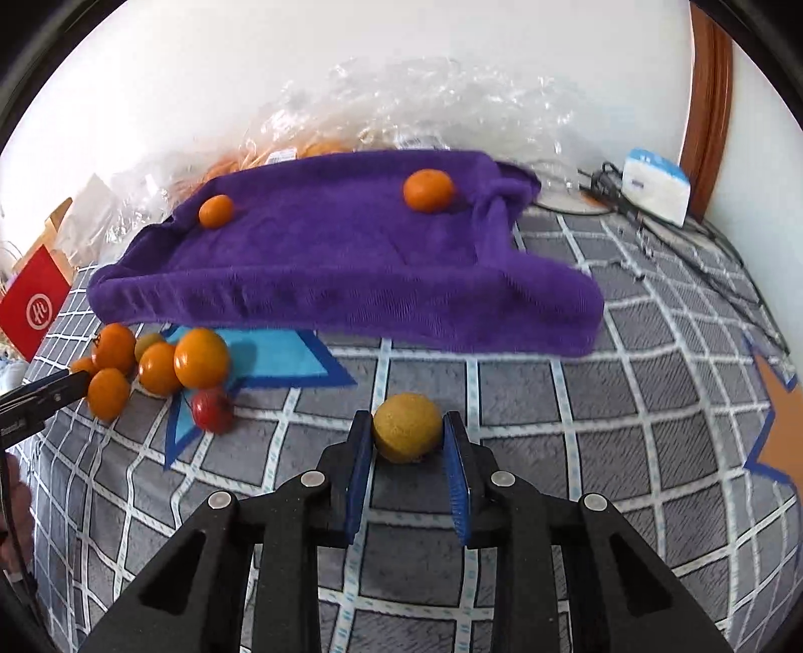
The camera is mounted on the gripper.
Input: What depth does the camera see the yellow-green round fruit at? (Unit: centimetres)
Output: 10.8 centimetres.
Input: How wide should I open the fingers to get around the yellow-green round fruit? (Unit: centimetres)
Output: 2.5 centimetres.
